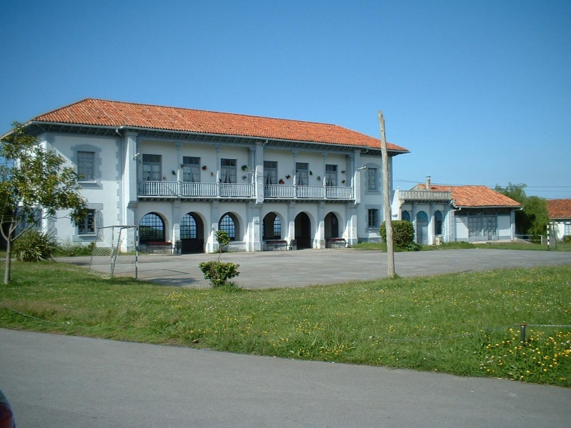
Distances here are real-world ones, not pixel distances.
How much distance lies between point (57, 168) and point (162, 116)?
21.2m

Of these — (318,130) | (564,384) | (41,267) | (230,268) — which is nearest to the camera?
(564,384)

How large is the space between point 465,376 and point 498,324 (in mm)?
2010

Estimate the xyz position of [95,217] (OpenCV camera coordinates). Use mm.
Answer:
(-11415, 184, 33375)

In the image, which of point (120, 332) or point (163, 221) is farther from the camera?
point (163, 221)

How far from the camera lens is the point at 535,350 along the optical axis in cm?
697

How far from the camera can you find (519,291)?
38.1 feet

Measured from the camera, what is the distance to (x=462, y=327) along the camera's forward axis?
8.43m

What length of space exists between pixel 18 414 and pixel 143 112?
109 feet

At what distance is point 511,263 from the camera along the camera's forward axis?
995 inches

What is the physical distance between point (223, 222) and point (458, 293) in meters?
30.5

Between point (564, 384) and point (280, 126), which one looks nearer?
point (564, 384)

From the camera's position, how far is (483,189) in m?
55.0

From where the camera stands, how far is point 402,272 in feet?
69.7

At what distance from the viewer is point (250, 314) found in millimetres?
10164

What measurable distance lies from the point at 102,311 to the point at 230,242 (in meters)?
26.6

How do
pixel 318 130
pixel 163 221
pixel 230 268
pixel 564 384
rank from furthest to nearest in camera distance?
1. pixel 318 130
2. pixel 163 221
3. pixel 230 268
4. pixel 564 384

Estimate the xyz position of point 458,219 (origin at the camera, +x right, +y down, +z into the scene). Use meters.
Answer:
(15.43, 0.52, 49.78)

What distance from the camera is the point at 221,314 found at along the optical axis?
10.2m

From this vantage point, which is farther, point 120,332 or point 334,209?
point 334,209

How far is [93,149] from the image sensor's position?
109 ft

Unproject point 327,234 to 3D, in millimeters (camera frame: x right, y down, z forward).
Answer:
(3407, 1715, 45656)

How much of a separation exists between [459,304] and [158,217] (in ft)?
96.0
